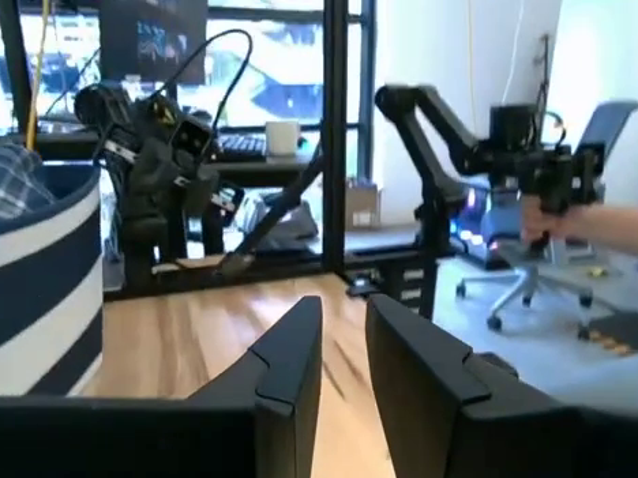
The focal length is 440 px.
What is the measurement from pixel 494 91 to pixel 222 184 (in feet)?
11.22

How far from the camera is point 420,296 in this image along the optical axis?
3.055 ft

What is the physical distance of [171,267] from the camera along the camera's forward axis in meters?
0.88

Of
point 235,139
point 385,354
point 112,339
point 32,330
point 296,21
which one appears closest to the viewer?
point 385,354

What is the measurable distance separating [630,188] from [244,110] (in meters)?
2.93

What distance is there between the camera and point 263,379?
0.210 ft

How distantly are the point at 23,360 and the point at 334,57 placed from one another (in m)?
0.66

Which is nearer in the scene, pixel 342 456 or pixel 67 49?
pixel 342 456

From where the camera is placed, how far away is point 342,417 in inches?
19.53

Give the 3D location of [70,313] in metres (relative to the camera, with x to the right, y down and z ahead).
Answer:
(-0.264, 0.080, 0.450)

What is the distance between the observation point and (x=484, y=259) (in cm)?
234.9

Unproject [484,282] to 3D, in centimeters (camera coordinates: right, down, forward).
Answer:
(81.7, 21.7, 223.9)

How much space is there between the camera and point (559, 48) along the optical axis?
3.47 m

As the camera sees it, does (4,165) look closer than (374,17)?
Yes

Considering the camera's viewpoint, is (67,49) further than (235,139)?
Yes

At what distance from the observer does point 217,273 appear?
0.89 metres

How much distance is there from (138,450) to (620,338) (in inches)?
86.08

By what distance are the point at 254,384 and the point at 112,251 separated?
0.77 m

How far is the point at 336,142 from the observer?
819 mm

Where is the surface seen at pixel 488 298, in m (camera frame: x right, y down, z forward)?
(0.815, 0.290, 2.178)

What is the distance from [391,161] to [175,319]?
114.02 inches

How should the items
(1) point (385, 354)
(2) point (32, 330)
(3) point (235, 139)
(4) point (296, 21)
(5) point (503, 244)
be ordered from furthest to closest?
(4) point (296, 21), (5) point (503, 244), (3) point (235, 139), (2) point (32, 330), (1) point (385, 354)

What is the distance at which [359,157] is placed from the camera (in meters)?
3.44
